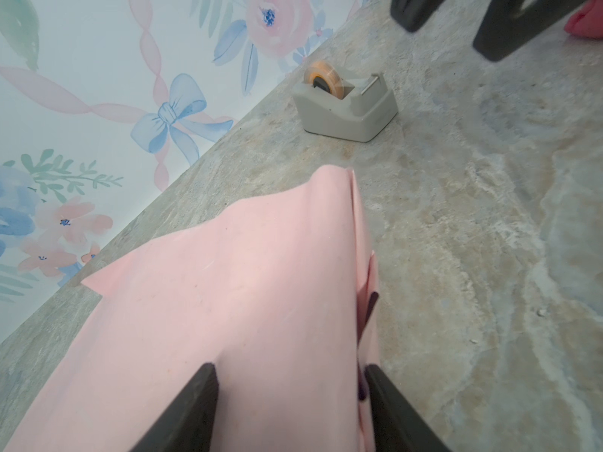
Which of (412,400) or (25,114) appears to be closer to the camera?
(412,400)

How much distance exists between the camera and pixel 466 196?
17.4 cm

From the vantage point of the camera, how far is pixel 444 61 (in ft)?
0.924

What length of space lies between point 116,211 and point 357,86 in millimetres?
439

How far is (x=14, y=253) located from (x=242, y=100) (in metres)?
0.446

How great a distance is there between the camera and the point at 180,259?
0.516 ft

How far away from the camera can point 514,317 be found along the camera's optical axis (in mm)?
126

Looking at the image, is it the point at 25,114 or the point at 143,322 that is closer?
the point at 143,322

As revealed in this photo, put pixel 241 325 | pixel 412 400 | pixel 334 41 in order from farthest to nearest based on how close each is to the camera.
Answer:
pixel 334 41
pixel 412 400
pixel 241 325

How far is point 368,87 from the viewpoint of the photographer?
0.794 feet

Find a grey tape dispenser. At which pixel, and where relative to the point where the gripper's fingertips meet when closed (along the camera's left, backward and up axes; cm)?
[346, 110], offset (-4.8, -16.4, 16.1)

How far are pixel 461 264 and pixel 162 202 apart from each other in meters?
0.422

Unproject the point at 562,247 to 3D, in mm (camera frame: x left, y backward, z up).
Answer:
(-133, -134, -10)

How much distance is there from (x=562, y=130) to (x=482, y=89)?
79 millimetres

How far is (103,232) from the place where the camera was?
0.438 m

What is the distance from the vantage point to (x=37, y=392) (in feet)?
0.917

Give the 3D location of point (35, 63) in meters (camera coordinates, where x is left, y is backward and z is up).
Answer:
(0.361, -0.335, 0.207)

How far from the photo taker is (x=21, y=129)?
0.346 metres
